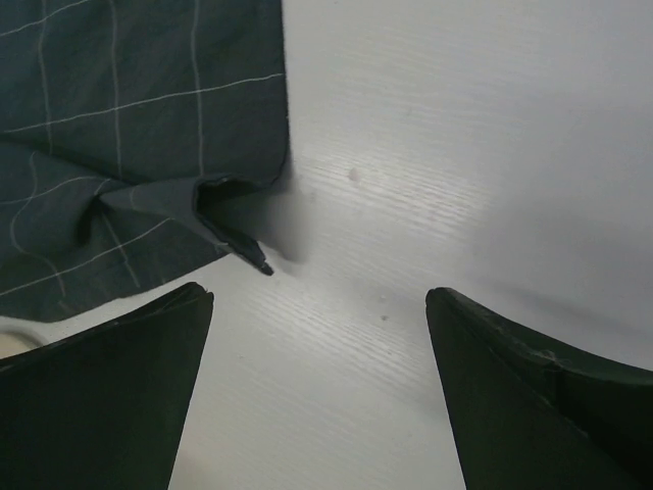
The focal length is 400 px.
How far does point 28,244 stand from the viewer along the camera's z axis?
33.5 cm

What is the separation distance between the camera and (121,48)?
0.333 m

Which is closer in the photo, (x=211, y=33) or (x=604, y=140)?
(x=604, y=140)

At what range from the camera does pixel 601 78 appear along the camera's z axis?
0.211m

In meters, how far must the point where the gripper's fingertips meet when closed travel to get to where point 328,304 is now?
0.127

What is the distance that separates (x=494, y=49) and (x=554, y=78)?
0.122 ft

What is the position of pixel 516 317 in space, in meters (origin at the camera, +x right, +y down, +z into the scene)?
(0.112, 0.044, 0.230)

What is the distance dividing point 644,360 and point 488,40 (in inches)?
7.69

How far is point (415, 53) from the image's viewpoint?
9.69 inches

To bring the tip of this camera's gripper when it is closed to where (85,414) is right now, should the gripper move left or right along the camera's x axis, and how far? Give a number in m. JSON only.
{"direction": "left", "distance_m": 0.040}

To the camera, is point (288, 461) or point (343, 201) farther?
point (288, 461)

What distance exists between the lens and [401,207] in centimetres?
25.3

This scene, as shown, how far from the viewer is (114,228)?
0.335 meters

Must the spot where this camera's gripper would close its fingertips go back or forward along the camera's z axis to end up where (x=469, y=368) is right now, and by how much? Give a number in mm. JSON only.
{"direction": "back", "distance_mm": 43}

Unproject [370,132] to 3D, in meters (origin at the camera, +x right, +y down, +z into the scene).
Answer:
(0.030, -0.071, 0.258)

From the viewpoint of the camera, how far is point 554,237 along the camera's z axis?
8.74 inches

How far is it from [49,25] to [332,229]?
0.332 metres

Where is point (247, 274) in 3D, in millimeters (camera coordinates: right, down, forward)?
(-57, 24, 297)

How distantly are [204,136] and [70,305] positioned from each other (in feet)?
0.685

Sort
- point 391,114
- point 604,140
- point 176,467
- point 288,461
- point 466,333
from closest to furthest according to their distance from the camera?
1. point 466,333
2. point 604,140
3. point 391,114
4. point 288,461
5. point 176,467

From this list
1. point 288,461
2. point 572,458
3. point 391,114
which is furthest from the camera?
point 288,461

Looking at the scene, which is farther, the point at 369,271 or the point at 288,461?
the point at 288,461

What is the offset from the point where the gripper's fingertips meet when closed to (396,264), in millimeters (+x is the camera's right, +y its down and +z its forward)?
(49, -4, 106)

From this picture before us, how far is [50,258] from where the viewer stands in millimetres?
357

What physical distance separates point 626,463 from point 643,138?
0.689 feet

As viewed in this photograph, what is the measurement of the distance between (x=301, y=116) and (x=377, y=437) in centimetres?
22.2

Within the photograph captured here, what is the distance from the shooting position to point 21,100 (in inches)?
14.91
